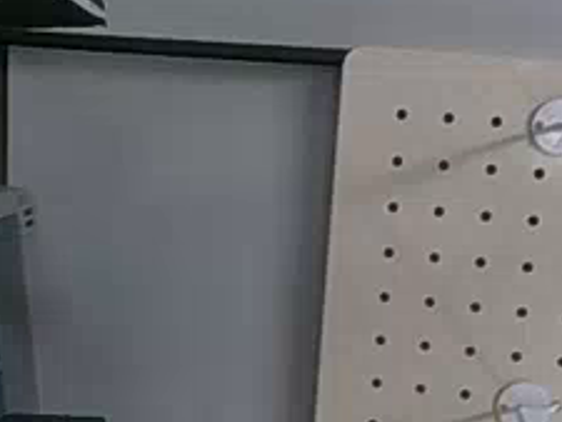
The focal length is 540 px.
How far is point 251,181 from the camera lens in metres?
0.388

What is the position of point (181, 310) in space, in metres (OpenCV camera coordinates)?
(-0.072, 0.074, 0.412)

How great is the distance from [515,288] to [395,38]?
0.178 m

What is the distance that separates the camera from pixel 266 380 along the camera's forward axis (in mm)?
399

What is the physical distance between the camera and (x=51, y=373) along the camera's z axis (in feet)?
1.465

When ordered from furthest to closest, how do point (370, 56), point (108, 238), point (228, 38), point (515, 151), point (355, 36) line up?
point (108, 238)
point (228, 38)
point (355, 36)
point (370, 56)
point (515, 151)

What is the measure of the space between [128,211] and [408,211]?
0.205m

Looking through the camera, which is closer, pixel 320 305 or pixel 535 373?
pixel 535 373

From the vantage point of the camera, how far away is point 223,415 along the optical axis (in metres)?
0.411

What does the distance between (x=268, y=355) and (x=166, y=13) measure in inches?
9.85

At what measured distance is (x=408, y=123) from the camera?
330 mm

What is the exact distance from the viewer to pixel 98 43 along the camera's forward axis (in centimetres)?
40.4

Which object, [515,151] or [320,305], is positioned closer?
[515,151]

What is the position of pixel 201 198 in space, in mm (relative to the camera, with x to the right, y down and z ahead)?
(-55, -9, 400)

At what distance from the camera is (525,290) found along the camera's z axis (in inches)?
12.45

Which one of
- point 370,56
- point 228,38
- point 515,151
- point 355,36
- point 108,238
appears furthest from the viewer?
point 108,238

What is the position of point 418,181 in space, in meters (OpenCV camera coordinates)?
(0.086, -0.019, 0.331)

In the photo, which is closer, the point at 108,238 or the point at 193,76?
the point at 193,76

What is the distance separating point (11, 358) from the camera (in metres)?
0.265

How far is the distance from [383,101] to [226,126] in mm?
115

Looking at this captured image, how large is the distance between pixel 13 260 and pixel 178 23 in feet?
0.677

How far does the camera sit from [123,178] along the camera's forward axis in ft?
1.359

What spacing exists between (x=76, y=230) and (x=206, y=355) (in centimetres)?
13.4
